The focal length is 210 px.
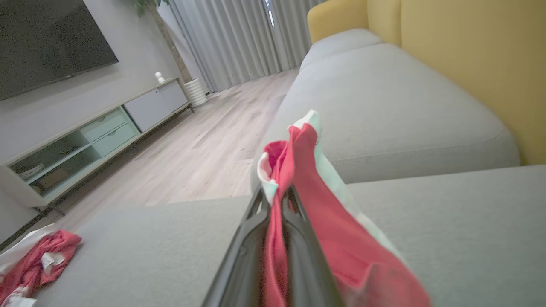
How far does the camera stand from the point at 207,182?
1.245 metres

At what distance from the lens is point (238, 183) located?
1.126 meters

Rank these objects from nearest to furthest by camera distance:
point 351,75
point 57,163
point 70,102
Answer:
point 351,75 < point 57,163 < point 70,102

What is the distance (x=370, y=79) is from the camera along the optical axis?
2.203 ft

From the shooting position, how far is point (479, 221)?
0.205 m

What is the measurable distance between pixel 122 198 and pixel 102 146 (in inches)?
27.45

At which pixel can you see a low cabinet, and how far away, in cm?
(107, 124), 186.0 cm

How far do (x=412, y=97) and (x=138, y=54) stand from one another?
3.182 metres

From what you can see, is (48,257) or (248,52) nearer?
(48,257)

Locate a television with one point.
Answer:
(47, 39)

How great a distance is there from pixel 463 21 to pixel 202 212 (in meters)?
0.800

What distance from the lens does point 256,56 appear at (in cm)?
332.2

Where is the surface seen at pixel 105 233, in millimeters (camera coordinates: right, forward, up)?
(-344, 421, -128)

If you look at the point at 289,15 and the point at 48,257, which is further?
the point at 289,15

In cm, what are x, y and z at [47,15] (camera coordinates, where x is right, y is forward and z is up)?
(-196.6, 167.0, 135.5)

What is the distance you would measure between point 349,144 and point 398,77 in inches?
14.34

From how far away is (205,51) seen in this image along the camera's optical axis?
3.441 meters

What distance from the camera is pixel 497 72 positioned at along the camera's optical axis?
419mm

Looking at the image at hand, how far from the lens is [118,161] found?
7.170 ft
